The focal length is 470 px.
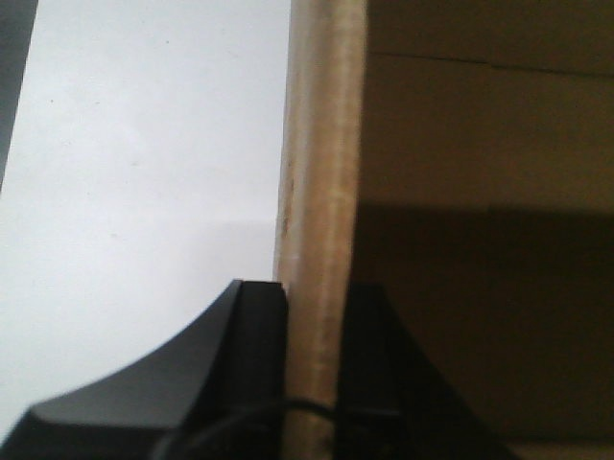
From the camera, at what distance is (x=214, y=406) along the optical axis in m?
0.072

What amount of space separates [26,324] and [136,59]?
284 mm

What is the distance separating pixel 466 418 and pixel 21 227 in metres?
0.453

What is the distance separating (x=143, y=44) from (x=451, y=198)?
375 millimetres

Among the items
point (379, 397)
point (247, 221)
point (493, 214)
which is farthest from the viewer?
point (247, 221)

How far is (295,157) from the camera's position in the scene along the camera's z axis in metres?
0.101

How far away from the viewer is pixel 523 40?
1.071 ft

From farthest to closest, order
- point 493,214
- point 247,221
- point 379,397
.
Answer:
point 247,221 → point 493,214 → point 379,397

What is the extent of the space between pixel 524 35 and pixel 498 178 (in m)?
0.098

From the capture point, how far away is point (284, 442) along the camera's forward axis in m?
0.077

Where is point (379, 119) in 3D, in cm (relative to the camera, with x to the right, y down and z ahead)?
(5.7, -6.0, 32.2)

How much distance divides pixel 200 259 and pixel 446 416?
0.393 metres

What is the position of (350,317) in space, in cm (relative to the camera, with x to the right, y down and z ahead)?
(1.1, 2.2, 9.5)

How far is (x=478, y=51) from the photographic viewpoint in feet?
1.084

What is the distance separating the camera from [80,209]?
443mm

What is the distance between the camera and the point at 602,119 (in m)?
0.342

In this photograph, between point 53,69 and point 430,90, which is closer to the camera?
point 430,90

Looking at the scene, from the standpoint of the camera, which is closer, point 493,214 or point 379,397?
point 379,397

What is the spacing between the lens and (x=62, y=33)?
0.510 metres

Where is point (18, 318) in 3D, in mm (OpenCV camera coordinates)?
(-238, 96, 407)

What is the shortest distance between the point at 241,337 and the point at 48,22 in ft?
1.777

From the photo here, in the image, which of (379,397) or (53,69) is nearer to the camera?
(379,397)

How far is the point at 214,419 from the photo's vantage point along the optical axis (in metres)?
0.070
